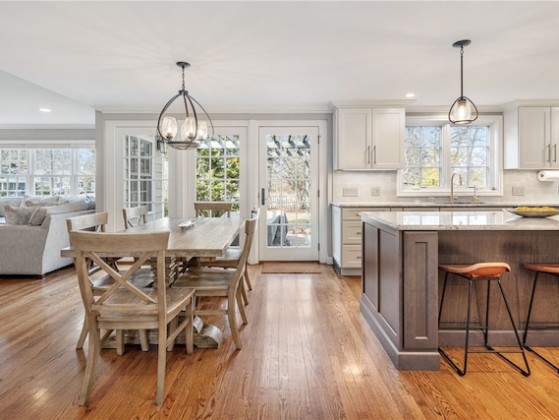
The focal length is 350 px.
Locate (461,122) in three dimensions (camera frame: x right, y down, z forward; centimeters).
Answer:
(140, -67, 273)

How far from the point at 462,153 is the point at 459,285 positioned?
330cm

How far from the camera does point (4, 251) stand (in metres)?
4.07

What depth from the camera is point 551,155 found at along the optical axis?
15.0ft

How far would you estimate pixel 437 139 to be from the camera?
5.04 m

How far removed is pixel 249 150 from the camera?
4.93 m

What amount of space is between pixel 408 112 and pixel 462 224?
328cm

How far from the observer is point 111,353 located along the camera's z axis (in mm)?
2254

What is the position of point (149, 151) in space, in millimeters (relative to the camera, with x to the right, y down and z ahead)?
(-1870, -836, 5073)

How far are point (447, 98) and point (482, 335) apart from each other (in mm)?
3145

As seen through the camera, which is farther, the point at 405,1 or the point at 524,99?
the point at 524,99

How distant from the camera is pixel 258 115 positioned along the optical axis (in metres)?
4.92

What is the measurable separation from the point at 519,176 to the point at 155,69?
4842 mm

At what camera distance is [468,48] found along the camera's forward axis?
2878 mm

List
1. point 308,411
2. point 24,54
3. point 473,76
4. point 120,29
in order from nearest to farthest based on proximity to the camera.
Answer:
point 308,411
point 120,29
point 24,54
point 473,76

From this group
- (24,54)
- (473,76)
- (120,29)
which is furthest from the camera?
(473,76)

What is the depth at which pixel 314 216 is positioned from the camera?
4972mm

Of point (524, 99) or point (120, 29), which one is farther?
point (524, 99)

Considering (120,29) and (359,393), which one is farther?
(120,29)

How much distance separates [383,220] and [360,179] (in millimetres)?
2741

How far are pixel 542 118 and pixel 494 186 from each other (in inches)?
39.5

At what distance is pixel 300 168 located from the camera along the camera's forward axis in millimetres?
4971

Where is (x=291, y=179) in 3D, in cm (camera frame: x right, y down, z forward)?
(17, -43, 497)
